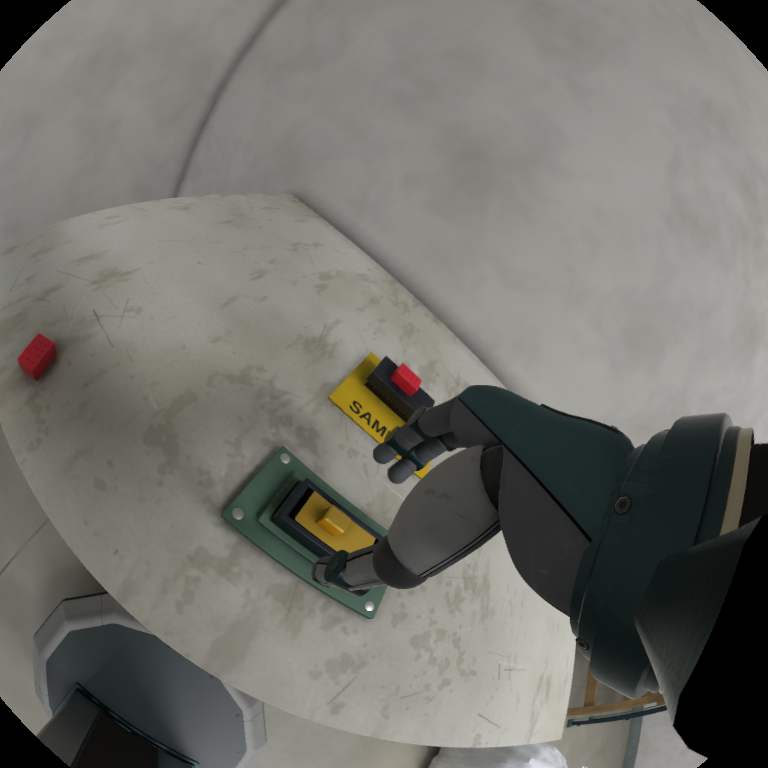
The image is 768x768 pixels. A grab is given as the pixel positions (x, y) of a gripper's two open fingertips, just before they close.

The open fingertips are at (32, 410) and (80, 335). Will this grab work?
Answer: No

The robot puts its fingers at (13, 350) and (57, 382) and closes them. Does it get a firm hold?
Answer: Yes

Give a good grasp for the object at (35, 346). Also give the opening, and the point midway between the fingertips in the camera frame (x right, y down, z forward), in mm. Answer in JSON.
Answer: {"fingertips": [[12, 387], [66, 338]], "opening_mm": 62, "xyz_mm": [-251, -16, 111]}

